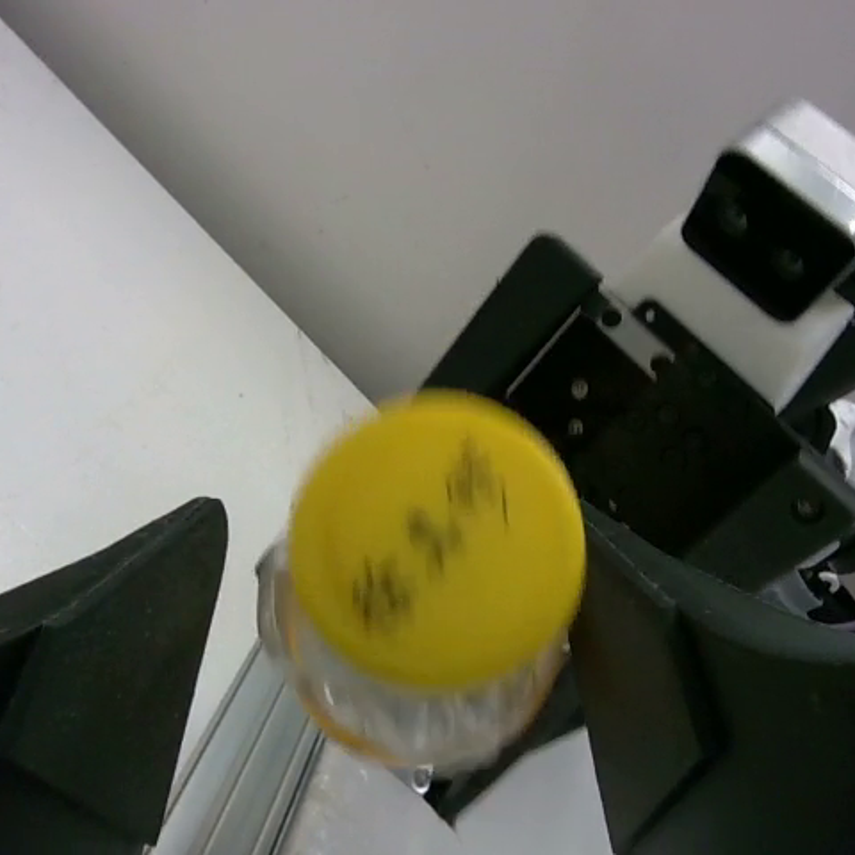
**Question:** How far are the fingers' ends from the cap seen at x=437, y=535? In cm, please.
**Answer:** 5.3

